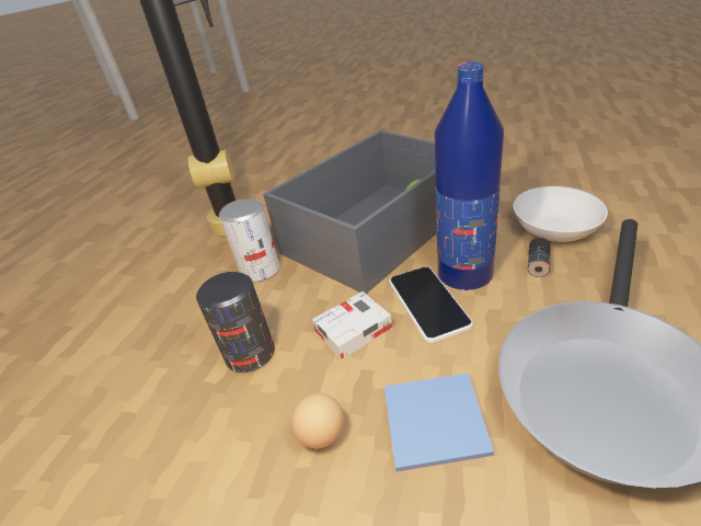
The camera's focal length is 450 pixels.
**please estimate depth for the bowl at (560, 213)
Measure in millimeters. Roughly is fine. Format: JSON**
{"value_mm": 784}

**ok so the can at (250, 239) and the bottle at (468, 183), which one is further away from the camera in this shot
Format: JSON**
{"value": "can"}

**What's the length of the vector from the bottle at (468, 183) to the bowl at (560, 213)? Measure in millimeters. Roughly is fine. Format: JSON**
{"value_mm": 320}

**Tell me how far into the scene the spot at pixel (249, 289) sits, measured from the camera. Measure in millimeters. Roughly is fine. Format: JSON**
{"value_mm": 548}

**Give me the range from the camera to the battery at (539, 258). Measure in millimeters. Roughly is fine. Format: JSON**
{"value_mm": 653}

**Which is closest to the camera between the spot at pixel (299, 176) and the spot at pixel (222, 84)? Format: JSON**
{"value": "spot at pixel (299, 176)"}

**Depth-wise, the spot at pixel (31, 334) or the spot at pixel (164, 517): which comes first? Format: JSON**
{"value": "spot at pixel (164, 517)"}

